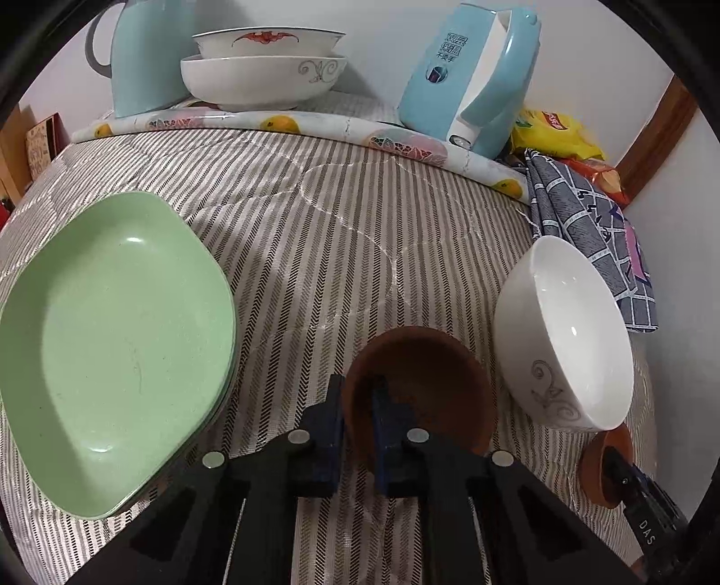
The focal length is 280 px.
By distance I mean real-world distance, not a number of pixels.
<question>I want to know how far point <330, 328> is from point <171, 313>.</question>
<answer>8.1 cm</answer>
<question>Pick the nearer of point <462, 129> and point <171, 313>.</question>
<answer>point <171, 313></answer>
<question>Point <321, 255> is how far from point <462, 129>?</question>
<answer>22.0 cm</answer>
<question>is the camera less than 7 cm away from point <405, 306>
(Y/N)</question>
<answer>N</answer>
<question>Estimate how far point <405, 306> lies from point <342, 542> in the physical scene.</question>
<answer>13.2 cm</answer>
